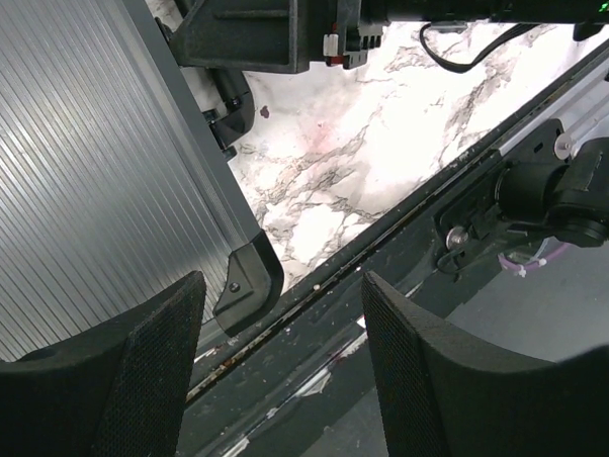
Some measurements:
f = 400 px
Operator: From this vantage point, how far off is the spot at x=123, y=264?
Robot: Its depth is about 7.9 in.
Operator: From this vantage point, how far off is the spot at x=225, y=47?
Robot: Its depth is about 7.6 in.
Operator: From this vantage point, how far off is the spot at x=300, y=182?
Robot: Its depth is about 13.4 in.
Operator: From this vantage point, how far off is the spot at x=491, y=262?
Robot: Its depth is about 17.8 in.
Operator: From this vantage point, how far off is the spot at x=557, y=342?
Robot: Its depth is about 20.8 in.
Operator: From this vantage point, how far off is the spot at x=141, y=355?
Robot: Its depth is about 3.4 in.
